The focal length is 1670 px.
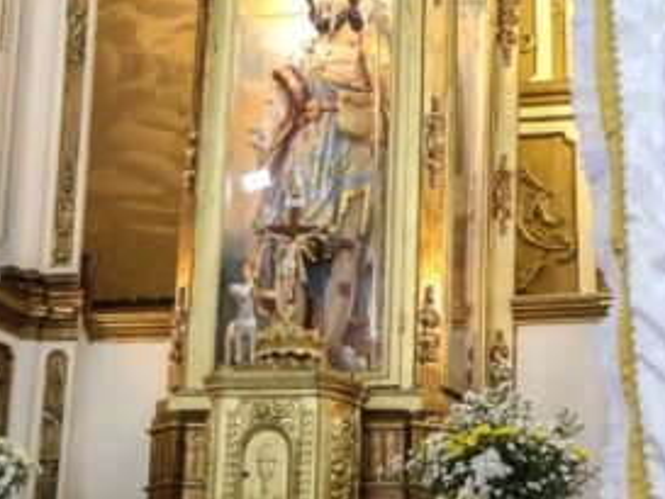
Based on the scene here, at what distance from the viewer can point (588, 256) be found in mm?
7507

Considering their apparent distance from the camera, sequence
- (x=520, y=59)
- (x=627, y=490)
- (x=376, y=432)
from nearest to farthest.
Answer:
(x=627, y=490) < (x=376, y=432) < (x=520, y=59)

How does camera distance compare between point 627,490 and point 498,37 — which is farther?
point 498,37

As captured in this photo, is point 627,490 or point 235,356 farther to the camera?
point 235,356

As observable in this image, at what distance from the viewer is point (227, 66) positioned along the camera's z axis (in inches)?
286

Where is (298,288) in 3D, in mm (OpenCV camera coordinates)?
(-137, 158, 6791)

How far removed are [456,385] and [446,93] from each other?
48.0 inches

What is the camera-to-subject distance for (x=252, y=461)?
6.05m

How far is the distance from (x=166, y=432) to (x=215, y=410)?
1095 millimetres

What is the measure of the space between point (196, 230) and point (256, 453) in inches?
53.4

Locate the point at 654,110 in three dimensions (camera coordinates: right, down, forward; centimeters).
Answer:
(64, -28, 331)

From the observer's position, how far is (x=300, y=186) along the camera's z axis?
23.0ft

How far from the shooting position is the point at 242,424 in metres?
6.08

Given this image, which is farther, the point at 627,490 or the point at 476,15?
the point at 476,15

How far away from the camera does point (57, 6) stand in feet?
28.2

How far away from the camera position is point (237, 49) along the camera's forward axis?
7.30 metres

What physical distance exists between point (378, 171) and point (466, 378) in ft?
3.07

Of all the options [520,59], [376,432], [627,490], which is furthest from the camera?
[520,59]

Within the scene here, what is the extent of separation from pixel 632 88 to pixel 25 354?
5152 millimetres

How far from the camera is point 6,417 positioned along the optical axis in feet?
25.7

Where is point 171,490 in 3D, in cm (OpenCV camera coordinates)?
(-67, 102, 711)

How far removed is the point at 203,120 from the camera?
23.7ft

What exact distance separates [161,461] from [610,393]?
13.8 ft
